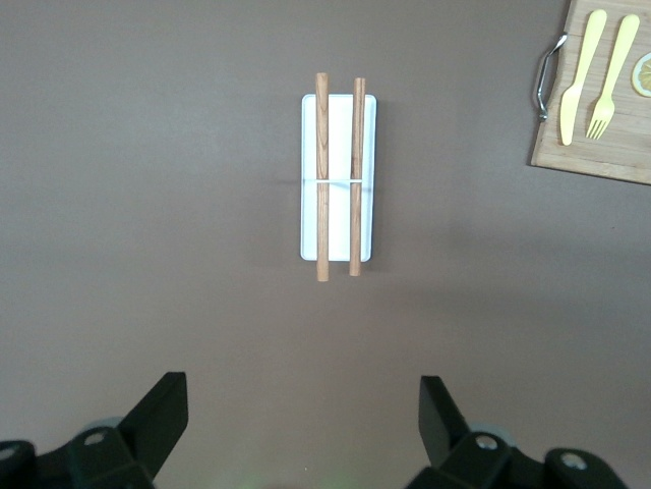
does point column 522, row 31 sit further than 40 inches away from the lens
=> No.
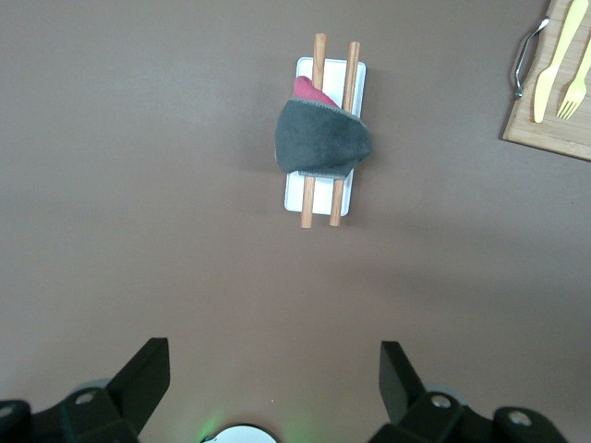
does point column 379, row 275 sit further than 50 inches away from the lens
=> No.
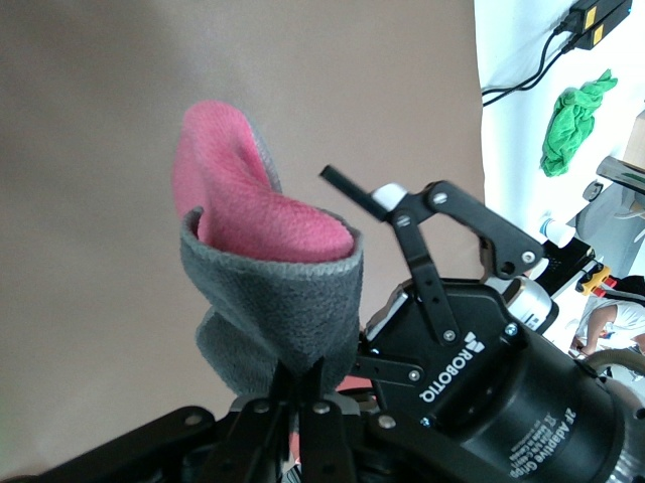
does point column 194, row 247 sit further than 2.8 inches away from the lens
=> Yes.
